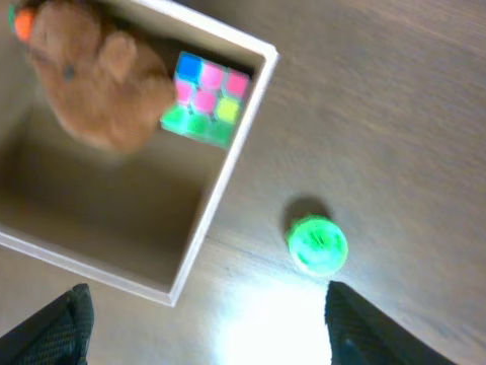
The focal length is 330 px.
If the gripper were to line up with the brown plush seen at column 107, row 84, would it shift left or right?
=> left
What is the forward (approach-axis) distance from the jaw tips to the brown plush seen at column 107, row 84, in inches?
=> 6.5 inches
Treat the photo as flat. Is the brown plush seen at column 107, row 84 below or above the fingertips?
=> above
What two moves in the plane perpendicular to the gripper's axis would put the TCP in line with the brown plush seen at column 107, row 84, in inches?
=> left by 2.6 inches, up by 1.5 inches
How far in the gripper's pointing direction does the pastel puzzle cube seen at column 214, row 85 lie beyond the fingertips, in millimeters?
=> 186 millimeters
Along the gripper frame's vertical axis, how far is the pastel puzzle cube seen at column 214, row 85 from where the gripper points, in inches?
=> up by 1.3 inches
